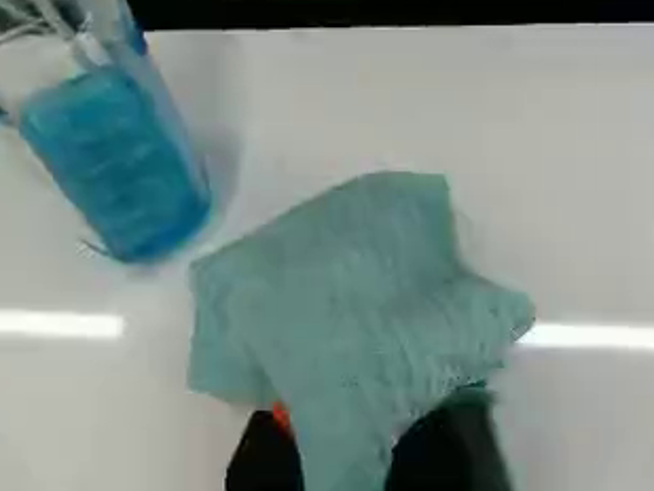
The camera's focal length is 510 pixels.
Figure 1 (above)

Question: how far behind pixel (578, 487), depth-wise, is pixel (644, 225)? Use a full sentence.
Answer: Pixel (644, 225) is farther from the camera than pixel (578, 487) by 58 mm.

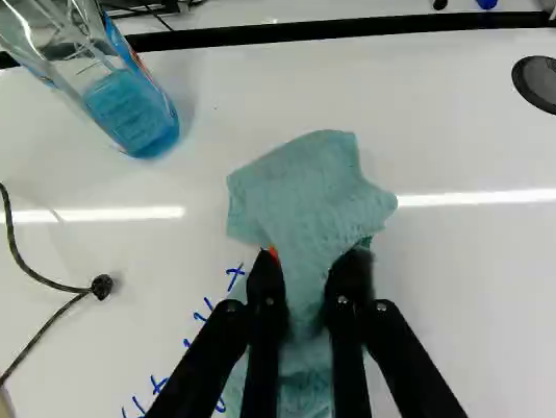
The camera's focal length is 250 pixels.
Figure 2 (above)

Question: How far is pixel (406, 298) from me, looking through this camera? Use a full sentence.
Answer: From where the picture was taken, pixel (406, 298) is about 188 mm away.

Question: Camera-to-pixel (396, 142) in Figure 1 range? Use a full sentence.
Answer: Pixel (396, 142) in Figure 1 has a depth from the camera of 271 mm.

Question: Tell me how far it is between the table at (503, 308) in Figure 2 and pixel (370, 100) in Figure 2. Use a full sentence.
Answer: The actual distance between the table at (503, 308) in Figure 2 and pixel (370, 100) in Figure 2 is close to 225 mm.

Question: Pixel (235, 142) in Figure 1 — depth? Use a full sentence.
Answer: Seen from the camera, pixel (235, 142) in Figure 1 lies at a depth of 276 mm.

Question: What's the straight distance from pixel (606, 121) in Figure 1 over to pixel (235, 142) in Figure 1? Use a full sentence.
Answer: Pixel (606, 121) in Figure 1 and pixel (235, 142) in Figure 1 are 196 mm apart.

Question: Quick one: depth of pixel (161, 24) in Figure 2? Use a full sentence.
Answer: In camera coordinates, pixel (161, 24) in Figure 2 has a depth of 324 mm.

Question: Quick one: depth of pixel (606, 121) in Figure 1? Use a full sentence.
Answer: The scene depth at pixel (606, 121) in Figure 1 is 273 mm.

